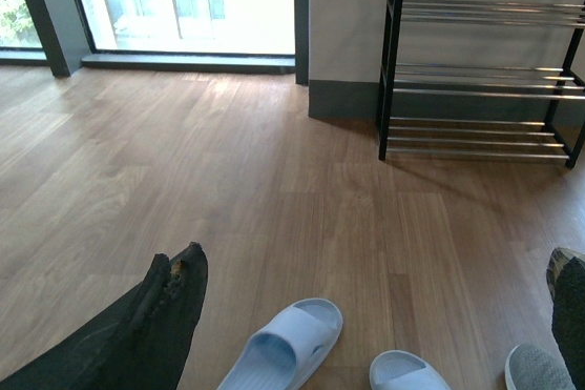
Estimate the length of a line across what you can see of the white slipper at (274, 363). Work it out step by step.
True size ≈ 9.2 cm
Opposite edges: (247, 340), (300, 386)
Size in the image = √((300 − 247)² + (386 − 340)²) = 70 px
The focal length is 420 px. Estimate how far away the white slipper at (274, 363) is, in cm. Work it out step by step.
Depth = focal length × true size / size in the image = 420 × 9.2 / 70 = 55.2 cm
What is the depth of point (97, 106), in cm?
132.8
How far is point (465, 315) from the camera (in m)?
0.669
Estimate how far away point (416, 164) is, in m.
1.039
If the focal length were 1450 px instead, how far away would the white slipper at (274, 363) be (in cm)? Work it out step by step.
Depth = focal length × true size / size in the image = 1450 × 9.2 / 70 = 190.6 cm
